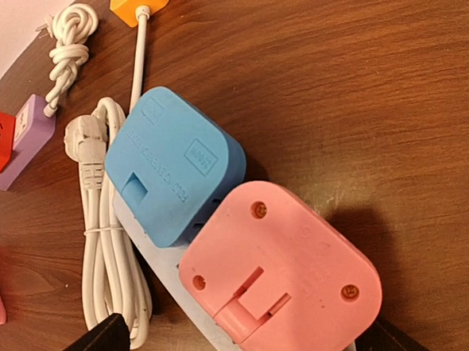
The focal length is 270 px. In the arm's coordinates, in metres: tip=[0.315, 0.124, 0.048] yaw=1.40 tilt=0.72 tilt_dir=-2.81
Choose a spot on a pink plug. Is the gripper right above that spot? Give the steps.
Pink plug: pixel (293, 293)
Spot straight below the gripper: (242, 333)
Gap right in the image ≈ 0.021 m
Gap up in the image ≈ 0.019 m
Image right, in the arm's axes = (cos(yaw), sin(yaw)) = (cos(1.40), sin(1.40)) = (0.170, 0.985)
Image up, in the arm's axes = (-sin(yaw), cos(yaw)) = (-0.985, 0.170)
Move = gap right · image right + gap up · image up = 0.021 · (0.170, 0.985) + 0.019 · (-0.985, 0.170) = (-0.015, 0.024) m
New position = tip + move = (0.315, 0.124) + (-0.015, 0.024) = (0.300, 0.148) m
Distance to move = √((-0.015)² + 0.024²) = 0.028 m
Lined up (within 0.02 m)? 0.028 ≥ 0.02, so no
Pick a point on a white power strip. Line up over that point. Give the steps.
White power strip: pixel (163, 261)
Spot straight below the gripper: (242, 333)
Gap right in the image ≈ -0.048 m
Gap up in the image ≈ 0.026 m
Image right, in the arm's axes = (cos(yaw), sin(yaw)) = (cos(1.40), sin(1.40)) = (0.170, 0.985)
Image up, in the arm's axes = (-sin(yaw), cos(yaw)) = (-0.985, 0.170)
Move = gap right · image right + gap up · image up = -0.048 · (0.170, 0.985) + 0.026 · (-0.985, 0.170) = (-0.034, -0.043) m
New position = tip + move = (0.315, 0.124) + (-0.034, -0.043) = (0.281, 0.081) m
Distance to move = √((-0.034)² + (-0.043)²) = 0.055 m
Already lined up (within 0.02 m)? 0.055 ≥ 0.02, so no
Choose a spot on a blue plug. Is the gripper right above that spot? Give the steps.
Blue plug: pixel (173, 164)
Spot straight below the gripper: (242, 333)
Gap right in the image ≈ -0.027 m
Gap up in the image ≈ 0.067 m
Image right, in the arm's axes = (cos(yaw), sin(yaw)) = (cos(1.40), sin(1.40)) = (0.170, 0.985)
Image up, in the arm's axes = (-sin(yaw), cos(yaw)) = (-0.985, 0.170)
Move = gap right · image right + gap up · image up = -0.027 · (0.170, 0.985) + 0.067 · (-0.985, 0.170) = (-0.071, -0.015) m
New position = tip + move = (0.315, 0.124) + (-0.071, -0.015) = (0.244, 0.109) m
Distance to move = √((-0.071)² + (-0.015)²) = 0.073 m
Lined up (within 0.02 m)? 0.073 ≥ 0.02, so no
